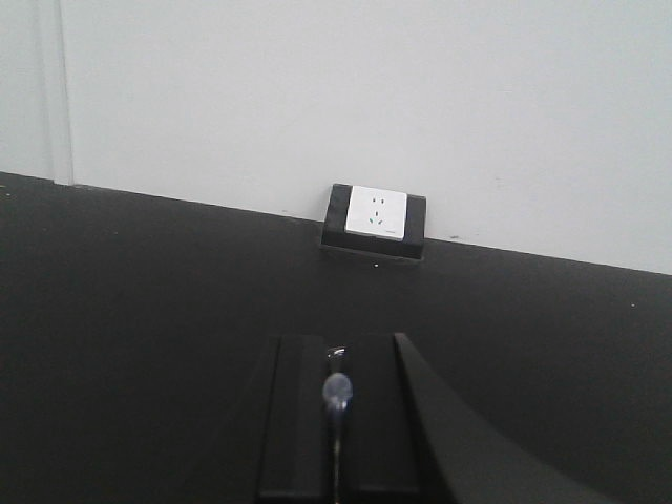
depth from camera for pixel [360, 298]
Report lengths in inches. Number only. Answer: 24.7
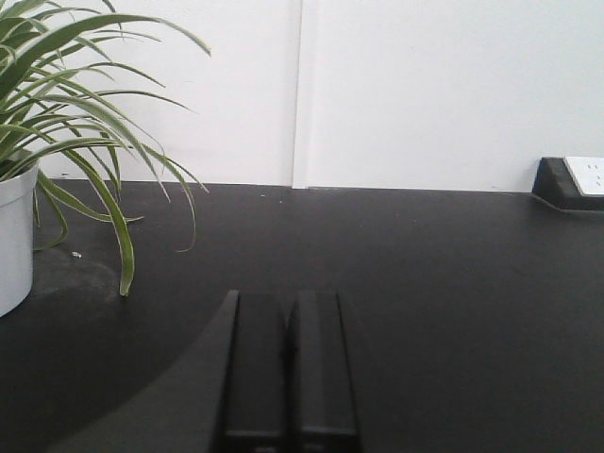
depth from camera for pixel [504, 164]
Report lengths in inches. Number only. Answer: 33.7
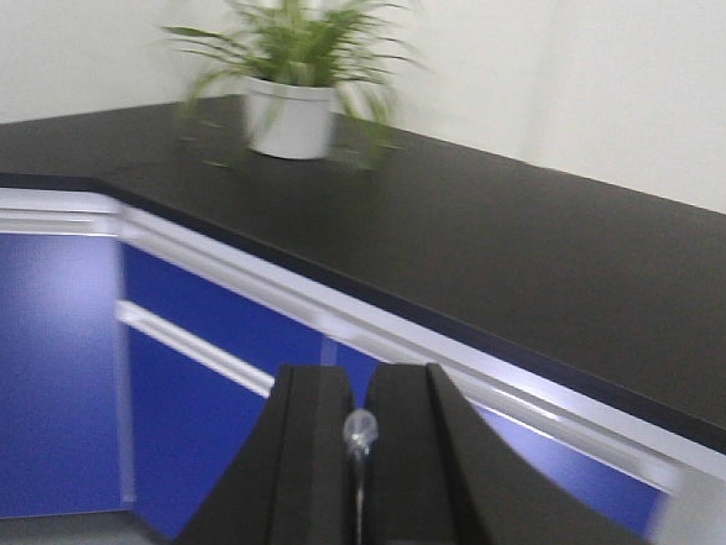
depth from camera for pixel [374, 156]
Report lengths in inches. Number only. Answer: 46.3
